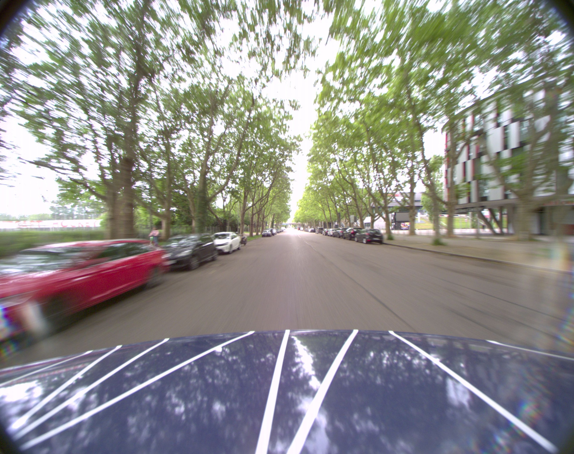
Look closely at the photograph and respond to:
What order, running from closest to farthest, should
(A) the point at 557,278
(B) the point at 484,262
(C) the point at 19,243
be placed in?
(A) the point at 557,278 → (B) the point at 484,262 → (C) the point at 19,243

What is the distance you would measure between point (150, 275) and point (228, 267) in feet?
12.5

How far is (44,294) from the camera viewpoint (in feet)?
10.3

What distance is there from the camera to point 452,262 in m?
10.4

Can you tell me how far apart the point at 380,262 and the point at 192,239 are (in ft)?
29.8

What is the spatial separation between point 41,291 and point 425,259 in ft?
46.7

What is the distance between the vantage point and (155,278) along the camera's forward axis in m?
5.88

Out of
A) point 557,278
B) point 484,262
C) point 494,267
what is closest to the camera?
point 557,278

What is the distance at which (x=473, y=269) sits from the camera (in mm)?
8607

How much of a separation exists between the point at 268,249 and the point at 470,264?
12.3 meters

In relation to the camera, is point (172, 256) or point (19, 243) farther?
point (19, 243)

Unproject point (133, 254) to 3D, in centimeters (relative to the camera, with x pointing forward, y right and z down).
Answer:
(533, -409, 66)

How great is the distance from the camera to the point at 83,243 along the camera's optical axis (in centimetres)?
1478

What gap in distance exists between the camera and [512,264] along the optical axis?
914 cm

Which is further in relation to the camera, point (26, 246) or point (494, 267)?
point (26, 246)

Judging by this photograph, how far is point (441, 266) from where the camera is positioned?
364 inches

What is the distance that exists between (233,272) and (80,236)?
17935 millimetres

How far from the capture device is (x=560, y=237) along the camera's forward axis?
26.9 ft

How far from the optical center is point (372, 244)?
69.5 ft

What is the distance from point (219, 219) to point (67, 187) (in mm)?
27026

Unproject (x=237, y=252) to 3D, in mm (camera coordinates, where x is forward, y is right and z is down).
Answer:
(14908, -3735, 1725)

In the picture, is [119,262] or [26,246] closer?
[119,262]

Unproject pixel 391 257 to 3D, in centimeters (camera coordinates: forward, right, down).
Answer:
(1218, 626, 167)
